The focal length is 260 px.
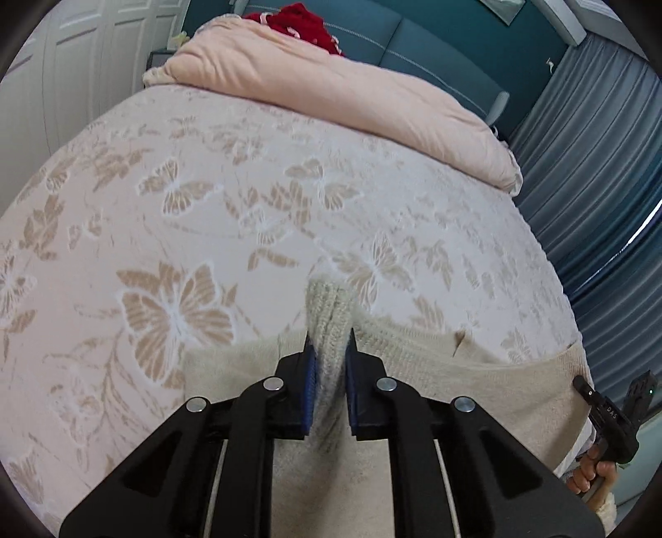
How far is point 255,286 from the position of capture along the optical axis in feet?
0.922

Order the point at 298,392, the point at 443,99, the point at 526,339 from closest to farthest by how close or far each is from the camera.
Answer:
the point at 298,392 < the point at 526,339 < the point at 443,99

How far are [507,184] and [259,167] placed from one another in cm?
141.5

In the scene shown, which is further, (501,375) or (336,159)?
(336,159)

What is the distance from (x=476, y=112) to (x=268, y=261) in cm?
194.1

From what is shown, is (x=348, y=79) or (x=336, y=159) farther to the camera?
(x=348, y=79)

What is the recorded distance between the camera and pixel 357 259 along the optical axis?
1.225 ft

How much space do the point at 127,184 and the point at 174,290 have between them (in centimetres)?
20.3

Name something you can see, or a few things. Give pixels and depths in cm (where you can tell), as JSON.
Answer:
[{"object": "sweater", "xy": [413, 352]}, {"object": "bed", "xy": [248, 198], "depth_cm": 35.8}]

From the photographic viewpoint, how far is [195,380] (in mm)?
182

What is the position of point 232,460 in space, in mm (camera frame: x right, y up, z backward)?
(-23, -46, -45)

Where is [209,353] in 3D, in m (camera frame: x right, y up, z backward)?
(-0.109, -0.076, -0.202)

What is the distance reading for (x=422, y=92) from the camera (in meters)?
0.947

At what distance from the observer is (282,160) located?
454 millimetres

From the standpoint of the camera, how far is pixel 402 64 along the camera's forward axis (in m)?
1.158

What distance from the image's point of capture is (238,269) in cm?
28.4

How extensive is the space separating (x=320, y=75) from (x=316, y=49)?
318 millimetres

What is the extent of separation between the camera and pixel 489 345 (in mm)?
383
